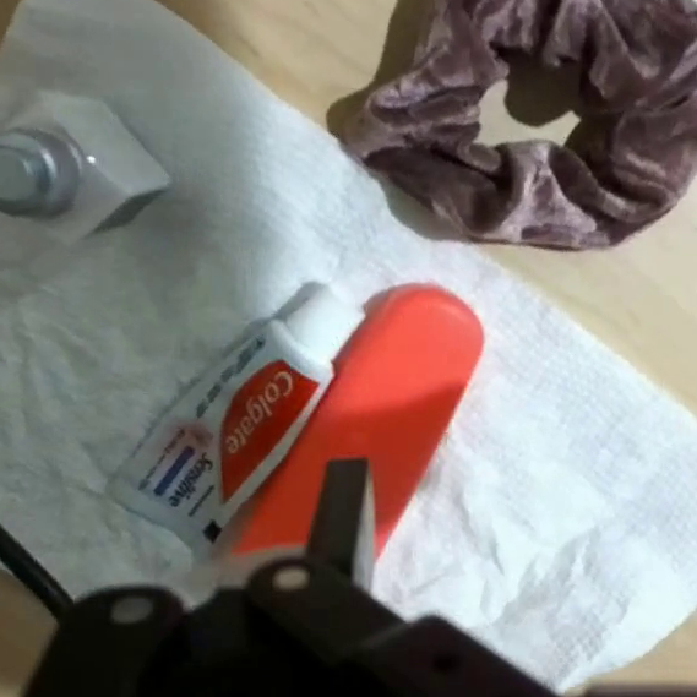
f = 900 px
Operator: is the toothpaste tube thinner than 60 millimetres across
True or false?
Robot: True
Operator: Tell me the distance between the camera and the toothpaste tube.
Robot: The z-distance from the camera to the toothpaste tube is 284 millimetres.
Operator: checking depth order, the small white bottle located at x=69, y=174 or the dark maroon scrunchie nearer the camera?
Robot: The nearer to the camera, of the small white bottle located at x=69, y=174 and the dark maroon scrunchie, is the small white bottle.
